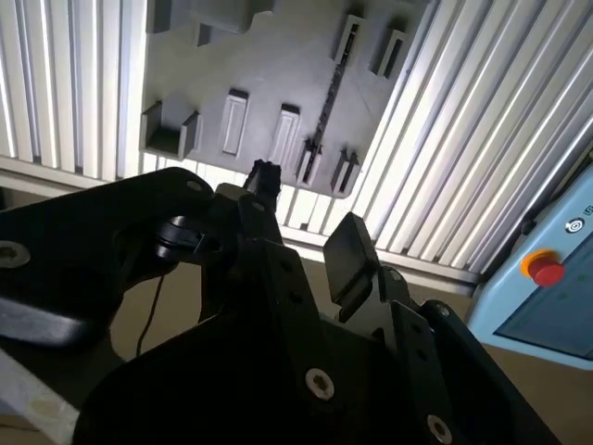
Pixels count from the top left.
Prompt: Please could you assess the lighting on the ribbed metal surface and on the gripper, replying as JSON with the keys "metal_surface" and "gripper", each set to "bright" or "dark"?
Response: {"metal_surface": "bright", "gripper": "dark"}

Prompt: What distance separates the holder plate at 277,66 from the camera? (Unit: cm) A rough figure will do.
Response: About 31 cm

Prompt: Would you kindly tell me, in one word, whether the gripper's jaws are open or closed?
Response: Open

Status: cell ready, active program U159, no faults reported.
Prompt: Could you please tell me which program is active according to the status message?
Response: The active program is U159.

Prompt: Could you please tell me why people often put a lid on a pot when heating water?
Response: A lid traps heat and steam, so the water boils sooner and less energy is used.

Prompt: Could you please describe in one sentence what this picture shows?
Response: A black robotic gripper is seen from above a ribbed metal surface holding a grey plate with raised slots, with part of a light blue control panel with a red button at the right.

